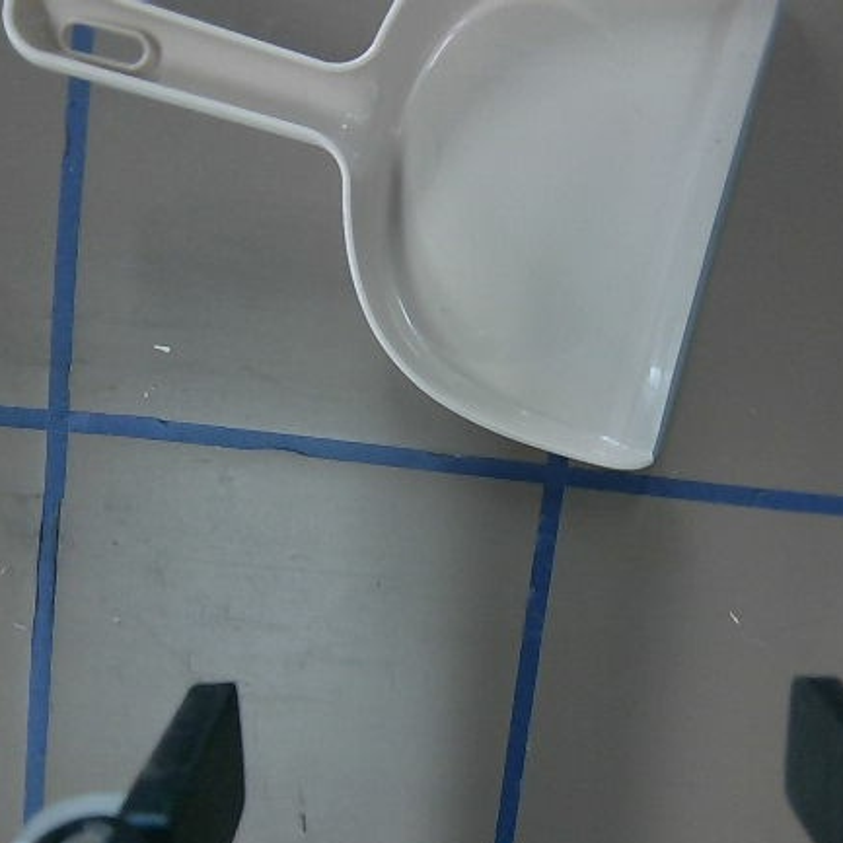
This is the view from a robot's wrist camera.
The dustpan seen at (x=571, y=234) is how far from the camera in millimetres? Format: JSON

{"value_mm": 417}

How much lateral travel brings the tool tip in line with the dustpan seen at (x=571, y=234) in millimetres? Format: JSON Count left as positive.

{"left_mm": -39}

In the image seen by the wrist camera, must the arm shift upward or downward to aim at the dustpan seen at (x=571, y=234)? Format: JSON

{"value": "up"}

